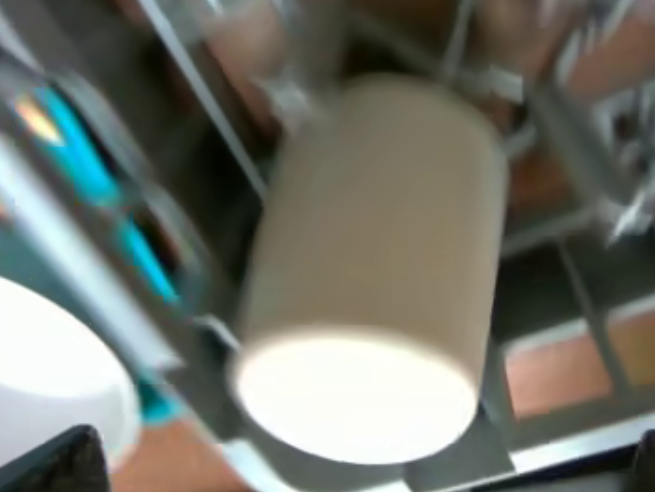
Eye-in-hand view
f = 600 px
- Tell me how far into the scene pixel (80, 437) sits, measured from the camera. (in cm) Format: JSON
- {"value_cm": 9.1}
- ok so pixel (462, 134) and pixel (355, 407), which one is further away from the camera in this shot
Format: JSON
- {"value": "pixel (462, 134)"}
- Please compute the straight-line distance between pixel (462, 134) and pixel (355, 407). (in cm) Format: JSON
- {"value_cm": 7.9}
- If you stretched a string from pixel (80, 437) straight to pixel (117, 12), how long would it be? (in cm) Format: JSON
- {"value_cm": 12.5}
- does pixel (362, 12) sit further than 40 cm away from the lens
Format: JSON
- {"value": false}
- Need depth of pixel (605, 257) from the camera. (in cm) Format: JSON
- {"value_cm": 18.3}
